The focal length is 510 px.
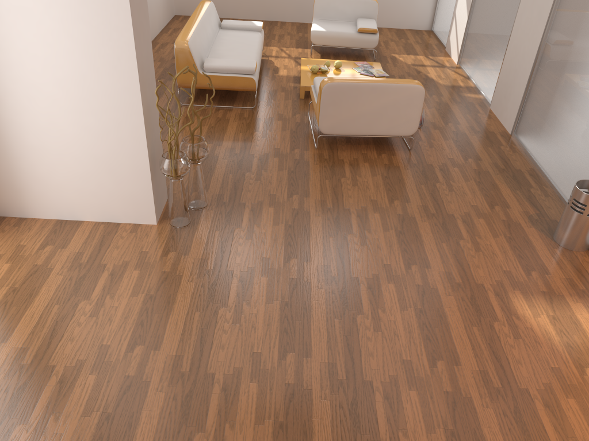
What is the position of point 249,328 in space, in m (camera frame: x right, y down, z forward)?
(-0.25, 0.60, 2.85)

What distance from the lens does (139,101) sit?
3.08 m

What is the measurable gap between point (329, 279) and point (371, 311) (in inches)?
14.0

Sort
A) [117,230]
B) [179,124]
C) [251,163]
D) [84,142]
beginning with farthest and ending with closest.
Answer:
[179,124], [251,163], [117,230], [84,142]

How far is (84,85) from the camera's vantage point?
9.95 ft

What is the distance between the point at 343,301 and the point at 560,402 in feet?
4.05

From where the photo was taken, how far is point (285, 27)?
8.18 metres

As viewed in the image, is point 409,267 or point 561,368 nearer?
point 561,368

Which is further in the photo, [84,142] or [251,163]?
[251,163]

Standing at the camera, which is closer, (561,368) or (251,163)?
(561,368)

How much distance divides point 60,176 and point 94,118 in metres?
0.53

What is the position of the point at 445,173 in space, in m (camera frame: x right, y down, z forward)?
(1.32, -0.41, 4.45)

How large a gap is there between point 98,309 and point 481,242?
8.47 feet

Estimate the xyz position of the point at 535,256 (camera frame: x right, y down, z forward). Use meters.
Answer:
(1.67, 0.25, 3.54)

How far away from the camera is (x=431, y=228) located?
3.75m

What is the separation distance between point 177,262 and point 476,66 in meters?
4.82

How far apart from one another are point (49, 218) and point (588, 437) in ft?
11.4

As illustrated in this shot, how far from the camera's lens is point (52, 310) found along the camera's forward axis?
2.88 m

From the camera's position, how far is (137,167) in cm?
335

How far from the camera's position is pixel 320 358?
2700mm

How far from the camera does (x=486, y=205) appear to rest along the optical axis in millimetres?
4061

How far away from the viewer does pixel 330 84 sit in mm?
4315

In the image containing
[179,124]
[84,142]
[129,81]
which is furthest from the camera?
[179,124]
